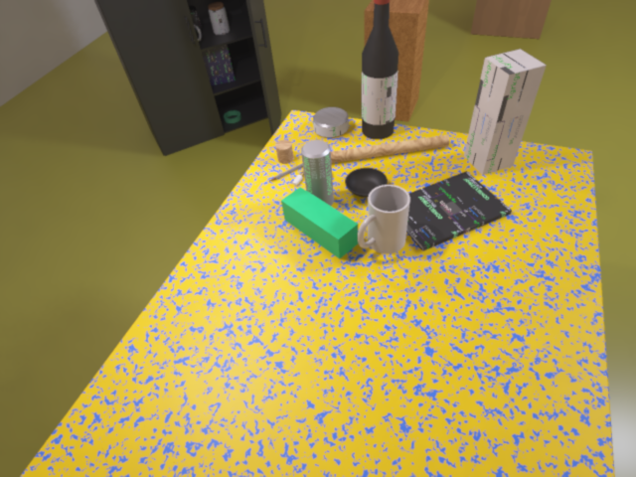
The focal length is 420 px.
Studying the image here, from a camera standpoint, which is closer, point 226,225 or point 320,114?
point 226,225

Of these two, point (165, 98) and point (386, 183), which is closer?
point (386, 183)

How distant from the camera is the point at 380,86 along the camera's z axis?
34.89 inches

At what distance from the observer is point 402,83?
7.147 feet

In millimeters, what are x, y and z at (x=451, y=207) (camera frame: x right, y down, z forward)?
(254, -59, 803)

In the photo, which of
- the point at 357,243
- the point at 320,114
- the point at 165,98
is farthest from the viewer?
the point at 165,98

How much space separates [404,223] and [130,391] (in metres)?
0.50

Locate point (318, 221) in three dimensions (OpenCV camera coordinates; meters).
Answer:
(0.001, -0.031, 0.746)

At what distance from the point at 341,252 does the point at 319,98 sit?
6.638 ft

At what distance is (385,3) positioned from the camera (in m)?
0.79

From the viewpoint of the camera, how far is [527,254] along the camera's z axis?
0.73 meters

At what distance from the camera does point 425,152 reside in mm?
938

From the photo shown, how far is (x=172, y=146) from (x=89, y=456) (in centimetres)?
194.3

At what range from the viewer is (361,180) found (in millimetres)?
883

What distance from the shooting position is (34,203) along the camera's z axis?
83.05 inches

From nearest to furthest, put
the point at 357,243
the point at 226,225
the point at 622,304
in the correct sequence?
the point at 357,243 → the point at 226,225 → the point at 622,304

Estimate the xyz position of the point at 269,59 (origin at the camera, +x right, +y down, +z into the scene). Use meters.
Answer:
(-0.244, -0.909, 2.141)

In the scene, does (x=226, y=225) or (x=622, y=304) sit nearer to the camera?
(x=226, y=225)

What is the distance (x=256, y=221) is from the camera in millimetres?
834

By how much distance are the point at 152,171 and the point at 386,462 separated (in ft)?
6.67

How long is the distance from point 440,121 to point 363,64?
1.57m

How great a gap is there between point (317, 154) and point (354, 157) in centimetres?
20.1

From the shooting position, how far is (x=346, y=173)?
2.988 feet
